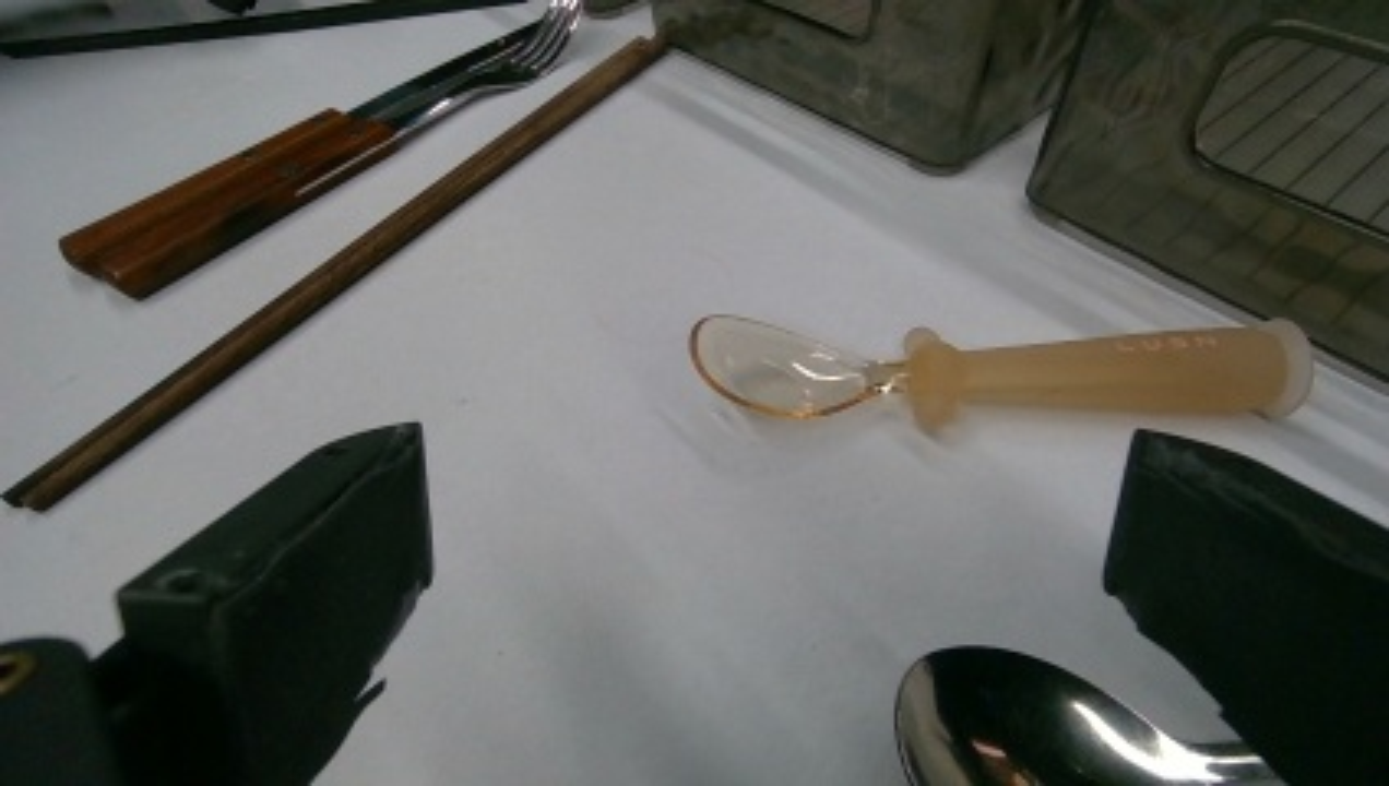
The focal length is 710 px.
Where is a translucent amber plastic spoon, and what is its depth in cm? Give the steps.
Location: (1223, 368)
Edges: (698, 370), (1308, 377)
Span in the image = √((1308 - 698)² + (377 - 370)²) = 610 px
Physical span ≈ 12.9 cm
Depth = focal length · physical span / span in the image = 710 · 12.9 / 610 = 15.0 cm
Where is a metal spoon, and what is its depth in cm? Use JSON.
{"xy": [1004, 725], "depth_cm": 10.4}
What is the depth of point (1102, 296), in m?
0.181
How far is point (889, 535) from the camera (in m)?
0.143
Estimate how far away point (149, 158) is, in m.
0.266
